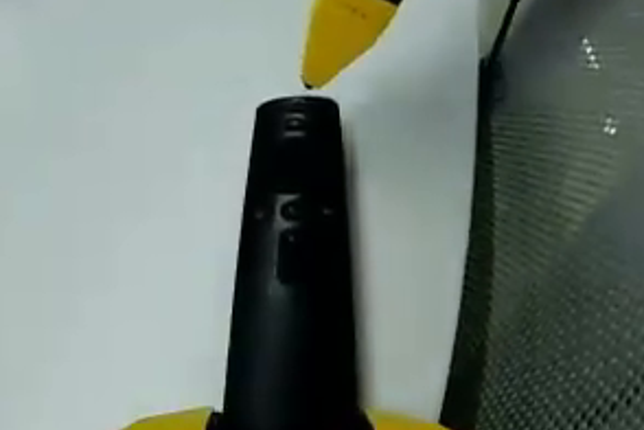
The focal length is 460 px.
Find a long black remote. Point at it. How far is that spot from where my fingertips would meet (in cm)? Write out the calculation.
Where the fingertips would meet: at (287, 361), depth ≈ 12.4 cm
Long black remote: at (294, 367), depth ≈ 11.3 cm
Forward = object depth - fingertip depth = 11.3 - 12.4 = -1.1 cm
Right of the fingertips ≈ 0.2 cm
Down from the fingertips ≈ -0.3 cm
Straight-line distance = sqrt(forward^2 + right^2 + down^2) = sqrt((-1.1)^2 + 0.2^2 + (-0.3)^2) = 1.2 cm
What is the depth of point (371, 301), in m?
0.15
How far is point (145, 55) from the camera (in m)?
0.26
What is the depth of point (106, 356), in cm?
13.8
